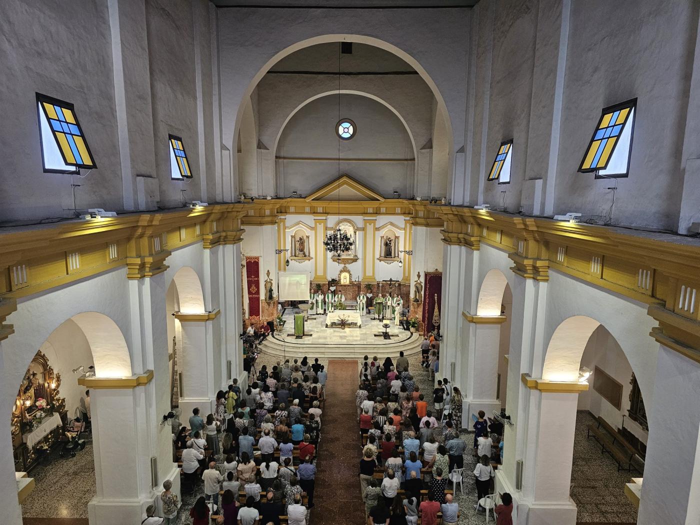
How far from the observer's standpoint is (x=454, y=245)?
1475 centimetres

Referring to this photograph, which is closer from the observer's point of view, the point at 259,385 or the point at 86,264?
the point at 86,264

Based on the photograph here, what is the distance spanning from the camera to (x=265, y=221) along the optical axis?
22516 millimetres

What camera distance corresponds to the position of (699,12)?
5.22m

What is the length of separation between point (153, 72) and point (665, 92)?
30.0 ft

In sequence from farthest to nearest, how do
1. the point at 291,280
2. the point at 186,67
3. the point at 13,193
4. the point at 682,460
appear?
1. the point at 291,280
2. the point at 186,67
3. the point at 13,193
4. the point at 682,460

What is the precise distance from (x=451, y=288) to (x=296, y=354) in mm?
7947

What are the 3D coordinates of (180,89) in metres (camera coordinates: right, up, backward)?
(-4.08, 4.16, -11.66)

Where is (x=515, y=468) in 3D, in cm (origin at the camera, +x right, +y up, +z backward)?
(320, -397, -935)

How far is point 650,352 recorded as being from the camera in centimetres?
596

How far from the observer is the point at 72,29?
708cm

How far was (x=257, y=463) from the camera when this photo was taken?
10914 millimetres

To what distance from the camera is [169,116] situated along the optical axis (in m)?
10.9

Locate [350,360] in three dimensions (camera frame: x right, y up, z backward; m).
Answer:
(0.03, -3.99, -19.77)

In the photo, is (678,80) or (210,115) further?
(210,115)

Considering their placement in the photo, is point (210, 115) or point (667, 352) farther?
point (210, 115)

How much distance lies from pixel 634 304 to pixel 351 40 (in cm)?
1136

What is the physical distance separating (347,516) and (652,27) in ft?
32.1

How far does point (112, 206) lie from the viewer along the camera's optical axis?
812cm

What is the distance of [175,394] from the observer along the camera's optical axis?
52.0 feet

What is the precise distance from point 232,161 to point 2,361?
34.6ft

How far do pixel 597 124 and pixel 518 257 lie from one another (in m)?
2.97

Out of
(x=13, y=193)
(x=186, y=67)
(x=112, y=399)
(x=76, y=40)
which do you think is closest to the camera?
(x=13, y=193)
